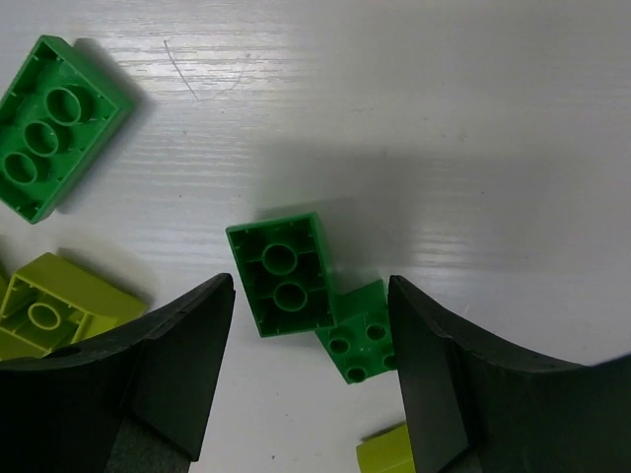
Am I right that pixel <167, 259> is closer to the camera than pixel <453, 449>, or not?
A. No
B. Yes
A
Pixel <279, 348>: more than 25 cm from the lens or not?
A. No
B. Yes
A
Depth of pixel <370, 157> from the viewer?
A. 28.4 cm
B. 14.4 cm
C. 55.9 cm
B
